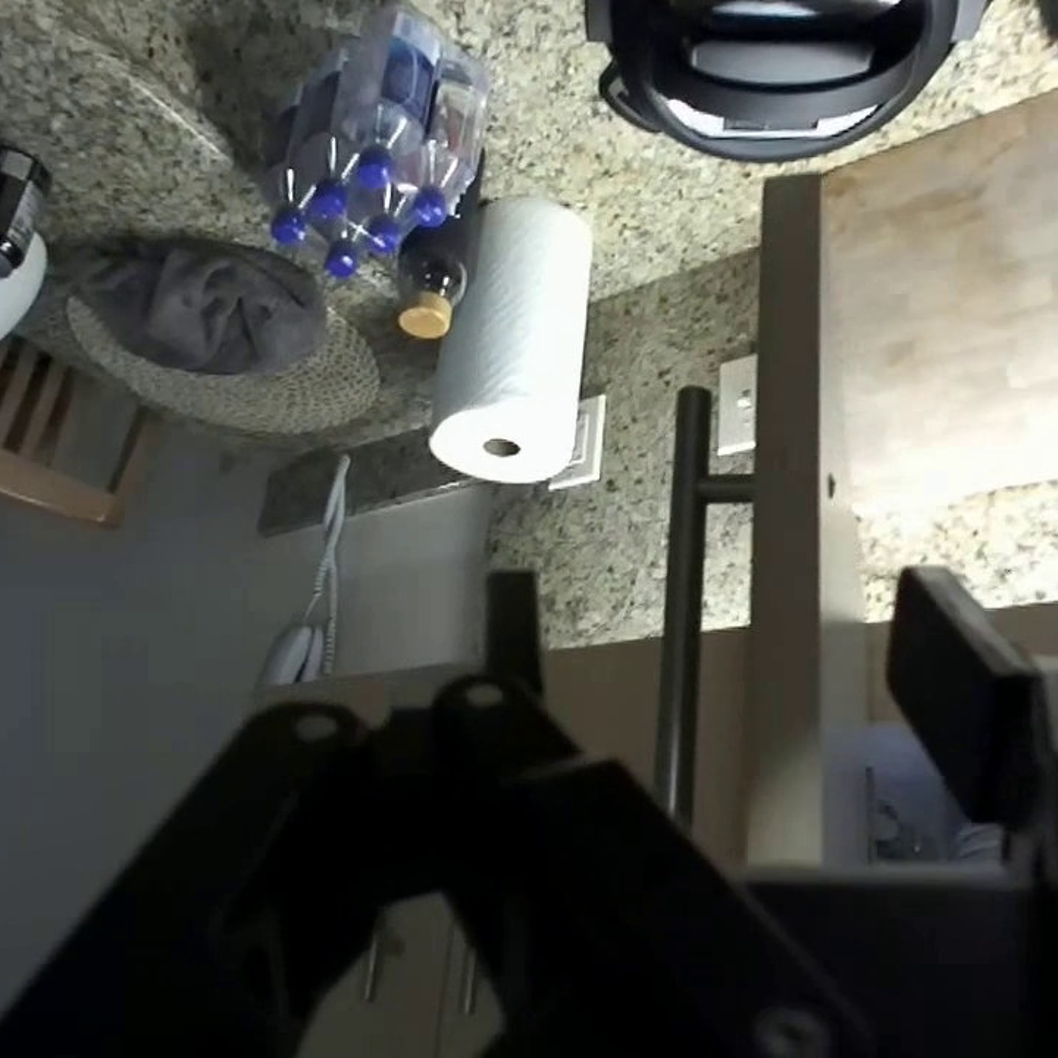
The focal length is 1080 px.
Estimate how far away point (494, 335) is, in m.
1.079
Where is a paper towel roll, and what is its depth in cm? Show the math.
Position in the image: (507, 379)
Opposite edges: (497, 480), (526, 198)
Size in pixels = √((526 - 497)² + (480 - 198)²) = 283 px
True size ≈ 30.3 cm
Distance = focal length × true size / size in pixels = 1080 × 30.3 / 283 = 115.6 cm
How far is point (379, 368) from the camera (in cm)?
126.5
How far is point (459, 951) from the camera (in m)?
0.751
